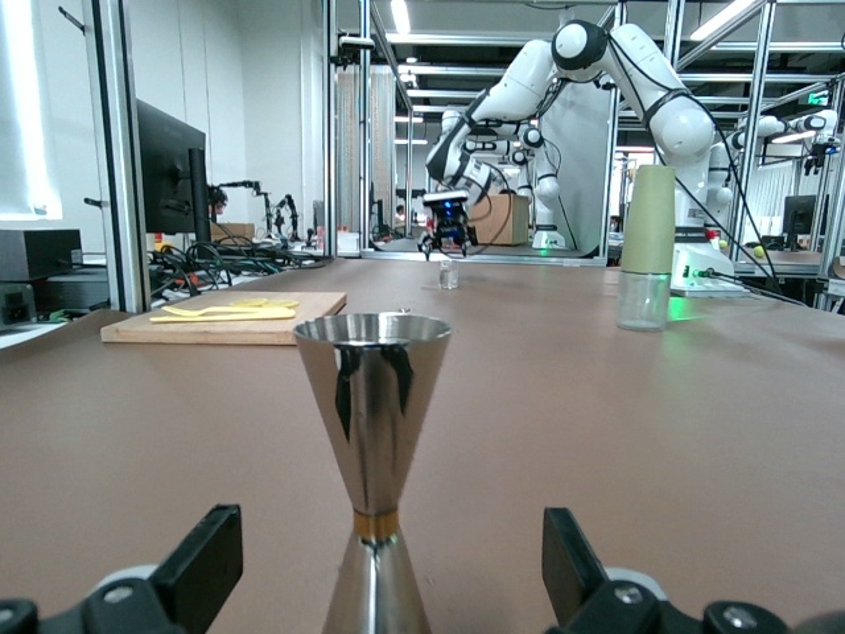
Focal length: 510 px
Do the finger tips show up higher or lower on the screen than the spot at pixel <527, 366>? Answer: lower
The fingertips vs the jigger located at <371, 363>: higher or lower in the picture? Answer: lower
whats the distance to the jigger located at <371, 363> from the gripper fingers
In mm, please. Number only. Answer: 59
